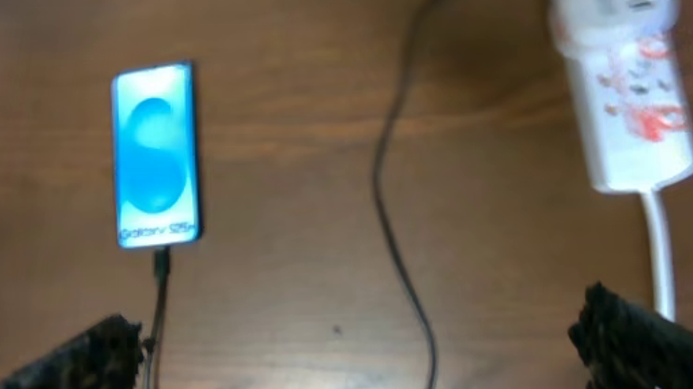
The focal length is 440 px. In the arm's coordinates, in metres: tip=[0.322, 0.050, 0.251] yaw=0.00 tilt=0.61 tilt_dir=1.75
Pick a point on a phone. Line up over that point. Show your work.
Phone: at (152, 92)
Spot straight below the gripper: (384, 282)
Error right in the picture ~ -0.197 m
Error up in the picture ~ 0.159 m
Picture right, in the arm's axes = (cos(yaw), sin(yaw)) = (cos(0.00), sin(0.00)) = (1.000, 0.000)
Picture up, in the arm's axes = (-sin(yaw), cos(yaw)) = (0.000, 1.000)
Move = error right * picture right + error up * picture up = -0.197 * (1.000, 0.000) + 0.159 * (0.000, 1.000) = (-0.197, 0.159) m
New position = tip + move = (0.322, 0.050) + (-0.197, 0.159) = (0.125, 0.209) m
Length of the move = sqrt((-0.197)**2 + 0.159**2) = 0.253 m
Lined up before the move (within 0.02 m)? 0.253 >= 0.02, so no
